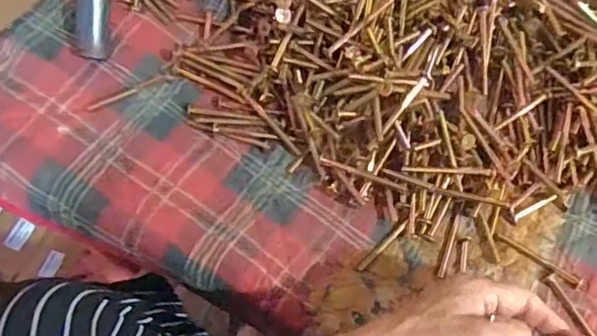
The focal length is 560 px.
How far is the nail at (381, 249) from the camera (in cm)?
42.3
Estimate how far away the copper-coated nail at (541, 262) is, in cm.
42.2
